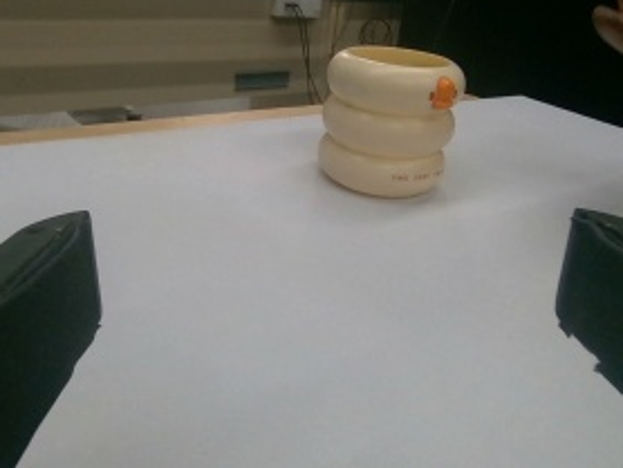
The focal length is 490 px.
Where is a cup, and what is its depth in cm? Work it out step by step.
Pixel: (397, 86)
Opposite edges: (322, 114), (454, 129)
Apparent size = sqrt((454 - 322)^2 + (129 - 114)^2) = 133 px
Actual size ≈ 9.8 cm
Depth = focal length * actual size / apparent size = 490 * 9.8 / 133 = 36.1 cm
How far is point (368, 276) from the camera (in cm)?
27.9
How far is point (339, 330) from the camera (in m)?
0.238
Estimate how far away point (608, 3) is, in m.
1.264
